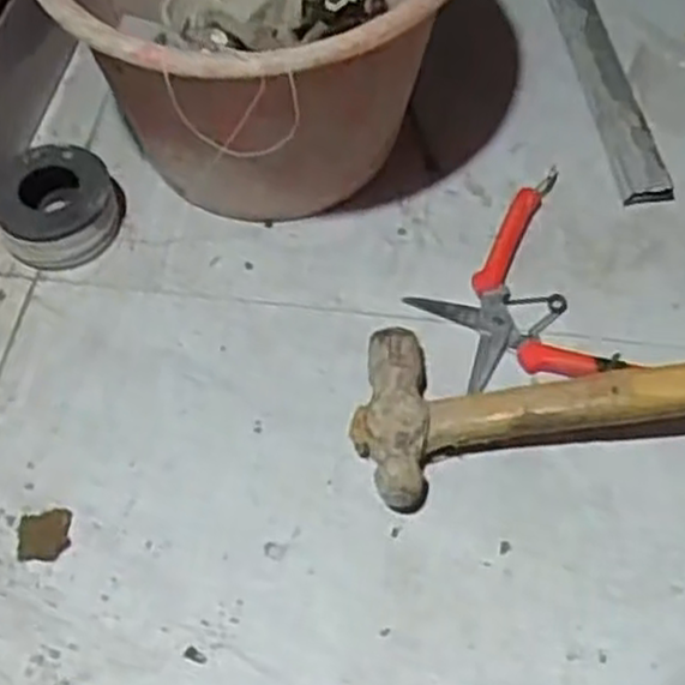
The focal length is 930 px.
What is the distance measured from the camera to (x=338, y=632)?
0.53m

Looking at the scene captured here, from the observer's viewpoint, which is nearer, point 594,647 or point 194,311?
point 594,647

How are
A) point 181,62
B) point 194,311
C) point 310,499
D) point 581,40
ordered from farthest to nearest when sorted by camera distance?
1. point 581,40
2. point 194,311
3. point 310,499
4. point 181,62

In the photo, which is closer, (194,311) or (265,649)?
(265,649)

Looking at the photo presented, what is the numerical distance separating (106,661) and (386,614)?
15.8 cm

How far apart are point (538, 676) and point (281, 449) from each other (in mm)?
197

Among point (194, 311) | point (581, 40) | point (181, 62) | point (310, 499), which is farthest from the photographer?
point (581, 40)

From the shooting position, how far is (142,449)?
1.953 ft

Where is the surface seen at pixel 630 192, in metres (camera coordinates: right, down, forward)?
(0.212, -0.110, 0.684)

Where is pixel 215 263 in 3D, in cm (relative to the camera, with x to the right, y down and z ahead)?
(-9.3, -5.8, 67.7)

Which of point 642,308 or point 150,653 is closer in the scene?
point 150,653

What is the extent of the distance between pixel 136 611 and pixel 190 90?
30.0 centimetres

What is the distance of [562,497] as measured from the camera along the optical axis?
56.9cm

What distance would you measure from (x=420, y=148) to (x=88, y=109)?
0.877 ft

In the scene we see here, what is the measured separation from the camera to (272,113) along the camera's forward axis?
54.8cm

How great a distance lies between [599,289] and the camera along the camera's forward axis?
65.4 cm

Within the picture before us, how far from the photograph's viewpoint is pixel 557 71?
0.78m

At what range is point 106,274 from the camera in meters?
0.67

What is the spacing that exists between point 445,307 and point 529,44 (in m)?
0.29

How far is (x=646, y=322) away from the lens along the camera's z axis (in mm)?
640

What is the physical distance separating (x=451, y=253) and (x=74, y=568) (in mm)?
330

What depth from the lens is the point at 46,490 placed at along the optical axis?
0.58 meters

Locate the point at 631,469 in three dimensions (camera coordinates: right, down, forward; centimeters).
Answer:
(17.7, 7.7, 58.0)
